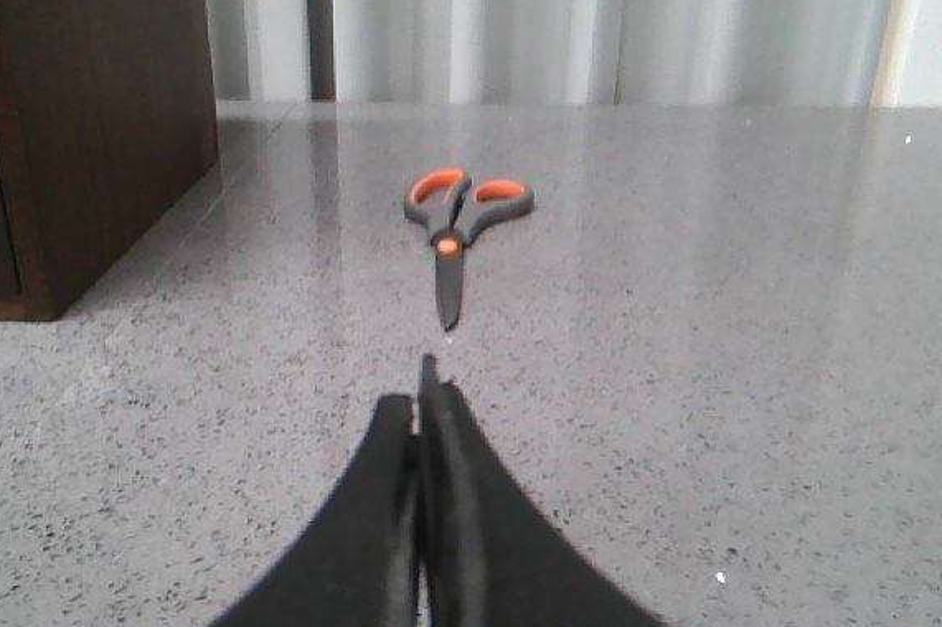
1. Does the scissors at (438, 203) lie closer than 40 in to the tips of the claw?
yes
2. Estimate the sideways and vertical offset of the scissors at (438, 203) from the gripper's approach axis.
right by 0.5 in / down by 3.6 in
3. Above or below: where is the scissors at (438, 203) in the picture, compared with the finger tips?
above
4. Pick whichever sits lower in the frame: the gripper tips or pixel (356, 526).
pixel (356, 526)
